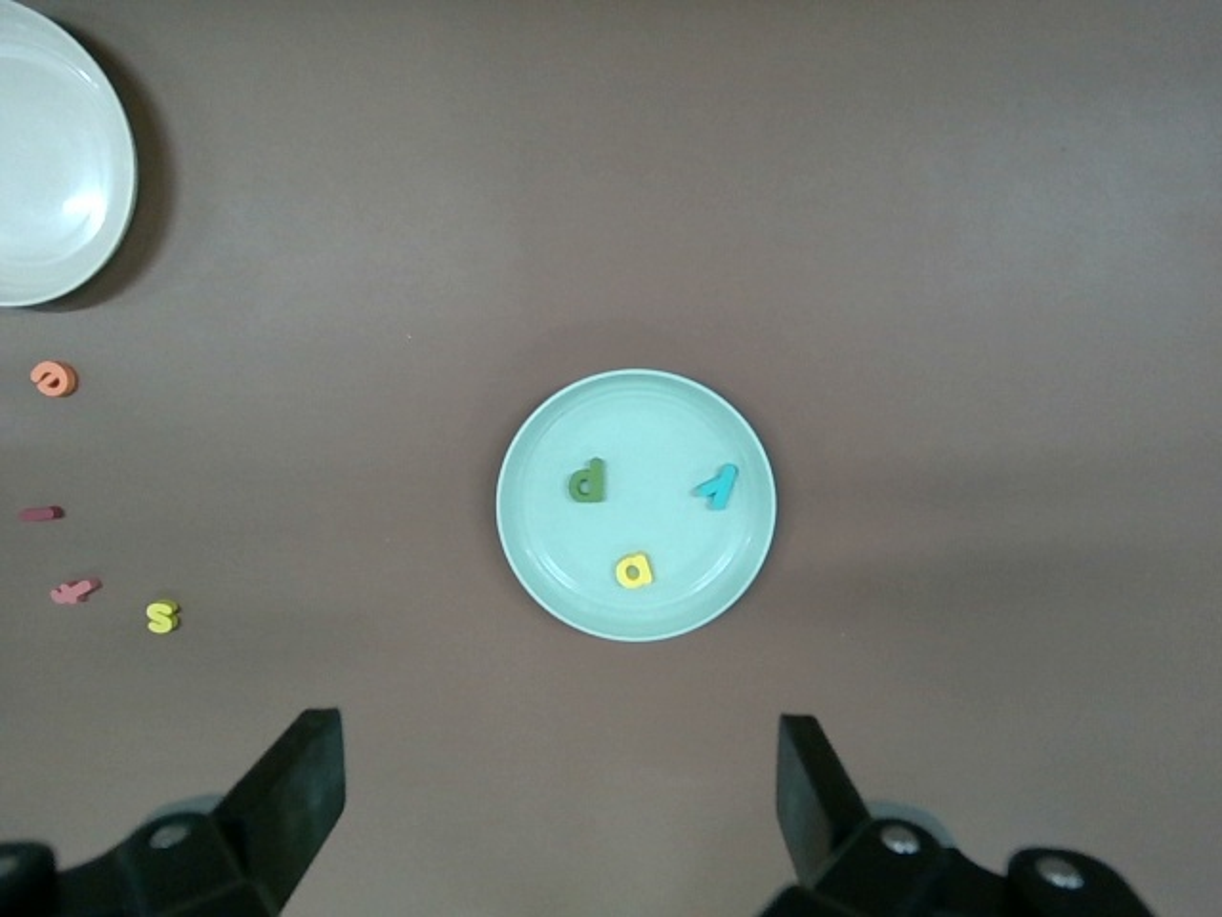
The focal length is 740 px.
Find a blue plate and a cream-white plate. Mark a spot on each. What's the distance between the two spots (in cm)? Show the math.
Blue plate: at (634, 488), depth ~ 54.5 cm
Cream-white plate: at (65, 132), depth ~ 51.2 cm
Offset across the image ~ 47.0 cm
Depth offset = 54.5 - 51.2 = 3.3 cm
Total distance = sqrt(offset across the image**2 + depth offset**2) = sqrt(47.0**2 + 3.3**2) = 47.1 cm
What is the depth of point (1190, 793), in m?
0.578
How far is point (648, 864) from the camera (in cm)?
60.2
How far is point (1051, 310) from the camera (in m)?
0.520
